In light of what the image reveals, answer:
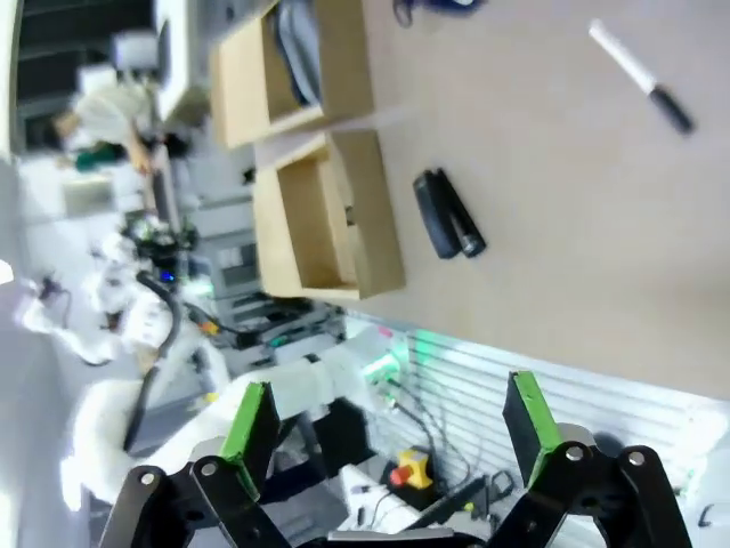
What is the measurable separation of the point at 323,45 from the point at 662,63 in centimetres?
43.7

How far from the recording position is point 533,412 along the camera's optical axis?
10.9 centimetres

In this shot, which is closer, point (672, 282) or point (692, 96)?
point (692, 96)

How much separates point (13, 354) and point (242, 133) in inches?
147.29

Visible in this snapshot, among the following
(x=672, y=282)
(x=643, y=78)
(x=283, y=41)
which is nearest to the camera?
(x=643, y=78)

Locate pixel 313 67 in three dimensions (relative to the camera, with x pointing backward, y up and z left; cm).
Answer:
(-55.0, 31.4, 7.6)

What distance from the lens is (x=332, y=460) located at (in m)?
2.328

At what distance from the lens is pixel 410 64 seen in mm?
501

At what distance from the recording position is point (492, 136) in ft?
1.426

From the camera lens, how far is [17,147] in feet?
10.182

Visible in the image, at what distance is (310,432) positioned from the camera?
90.55 inches

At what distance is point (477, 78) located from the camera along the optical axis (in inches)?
16.74

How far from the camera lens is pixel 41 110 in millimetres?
3195

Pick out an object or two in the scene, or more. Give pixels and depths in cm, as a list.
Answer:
- stapler (447, 216): 48.0 cm

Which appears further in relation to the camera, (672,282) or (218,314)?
(218,314)

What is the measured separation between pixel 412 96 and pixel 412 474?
2.615 feet

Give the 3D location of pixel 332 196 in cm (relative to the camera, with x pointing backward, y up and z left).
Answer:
(-73.0, 15.3, 5.8)

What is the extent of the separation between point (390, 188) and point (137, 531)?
1.867 feet
